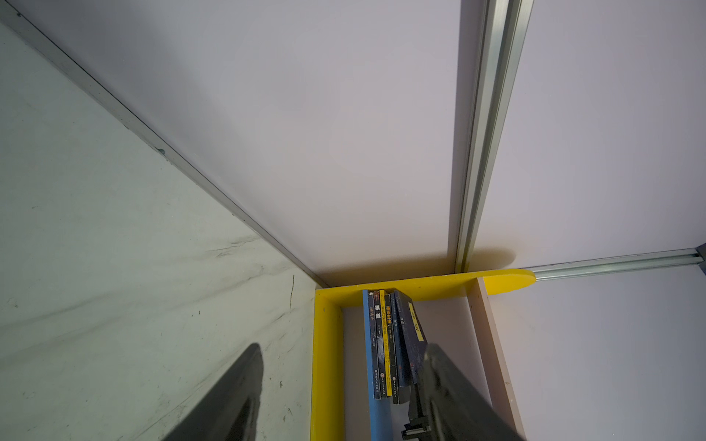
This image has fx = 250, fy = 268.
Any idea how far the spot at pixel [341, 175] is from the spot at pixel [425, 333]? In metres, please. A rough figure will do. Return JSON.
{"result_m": 0.56}
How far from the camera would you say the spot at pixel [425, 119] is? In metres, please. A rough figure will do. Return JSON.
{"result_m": 0.31}
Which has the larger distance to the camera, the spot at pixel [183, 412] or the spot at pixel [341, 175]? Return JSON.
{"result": "spot at pixel [341, 175]"}
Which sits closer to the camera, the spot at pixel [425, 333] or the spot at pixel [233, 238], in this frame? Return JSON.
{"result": "spot at pixel [233, 238]"}
